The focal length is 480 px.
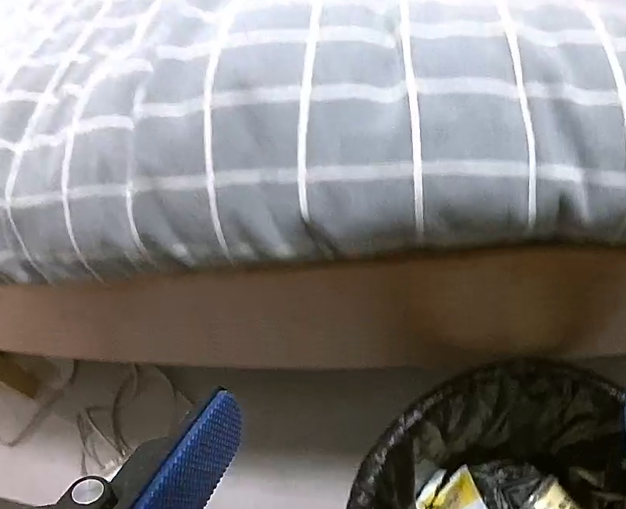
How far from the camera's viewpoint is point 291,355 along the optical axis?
0.39 metres

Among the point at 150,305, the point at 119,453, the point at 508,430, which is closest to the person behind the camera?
the point at 150,305

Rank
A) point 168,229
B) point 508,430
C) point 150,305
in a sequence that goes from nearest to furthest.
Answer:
point 168,229, point 150,305, point 508,430

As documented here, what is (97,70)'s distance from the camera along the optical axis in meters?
0.27

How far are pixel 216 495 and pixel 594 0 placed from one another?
70.1 cm

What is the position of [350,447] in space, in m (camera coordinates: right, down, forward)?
(0.042, 0.259, 0.611)

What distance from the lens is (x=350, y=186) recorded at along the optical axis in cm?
19.9

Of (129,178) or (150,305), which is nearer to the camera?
(129,178)

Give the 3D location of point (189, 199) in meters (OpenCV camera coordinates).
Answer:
(-0.060, -0.026, 0.223)

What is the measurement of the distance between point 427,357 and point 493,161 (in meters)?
0.23

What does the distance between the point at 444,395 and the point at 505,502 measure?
26.7cm

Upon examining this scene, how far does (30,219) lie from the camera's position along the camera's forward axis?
0.25 meters

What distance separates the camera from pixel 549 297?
10.88 inches

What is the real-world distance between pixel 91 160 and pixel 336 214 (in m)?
0.14

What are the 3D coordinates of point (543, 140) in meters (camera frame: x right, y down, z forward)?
(0.094, -0.049, 0.180)

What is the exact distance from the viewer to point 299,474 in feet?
2.00

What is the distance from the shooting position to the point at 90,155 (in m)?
0.24

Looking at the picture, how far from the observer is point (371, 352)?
0.37 meters

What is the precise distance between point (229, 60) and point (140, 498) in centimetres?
20.0

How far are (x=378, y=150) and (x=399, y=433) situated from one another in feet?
0.83

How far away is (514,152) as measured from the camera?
183 millimetres

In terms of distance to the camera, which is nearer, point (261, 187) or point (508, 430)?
point (261, 187)
